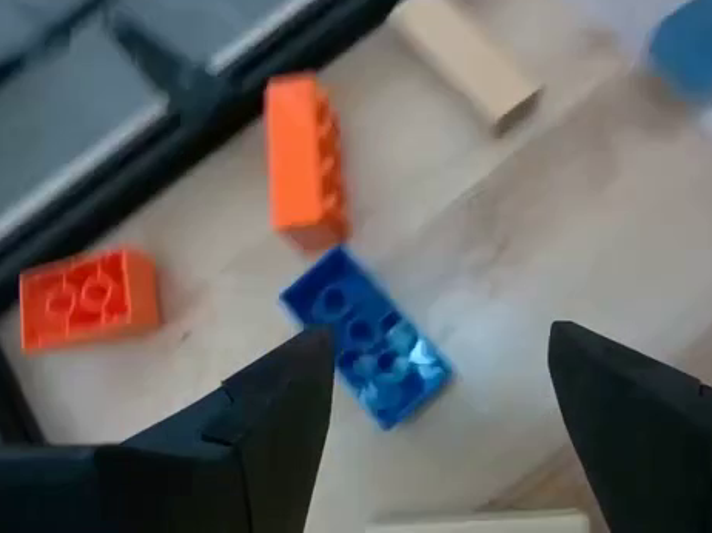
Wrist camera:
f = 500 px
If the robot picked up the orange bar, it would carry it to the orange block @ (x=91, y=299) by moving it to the left in the frame.
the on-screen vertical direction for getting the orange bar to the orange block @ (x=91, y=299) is down
